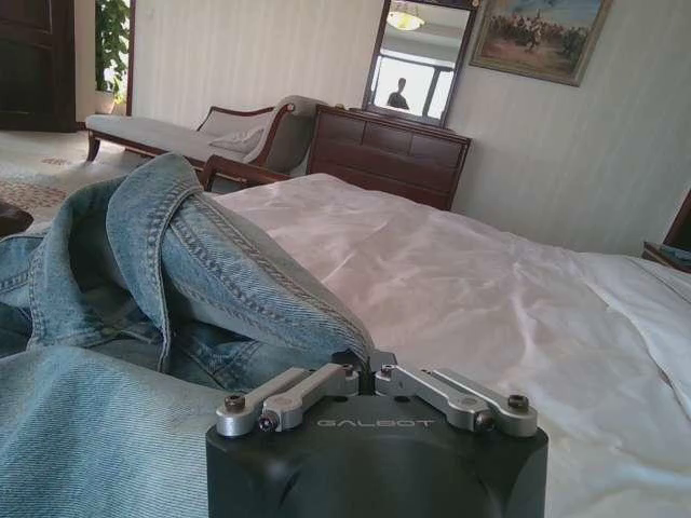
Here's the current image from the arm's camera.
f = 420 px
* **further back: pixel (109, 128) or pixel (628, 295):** pixel (109, 128)
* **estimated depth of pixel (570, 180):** 3.2 meters
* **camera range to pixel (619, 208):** 3.2 meters
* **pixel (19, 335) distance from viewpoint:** 0.4 meters
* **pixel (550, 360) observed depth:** 0.7 meters
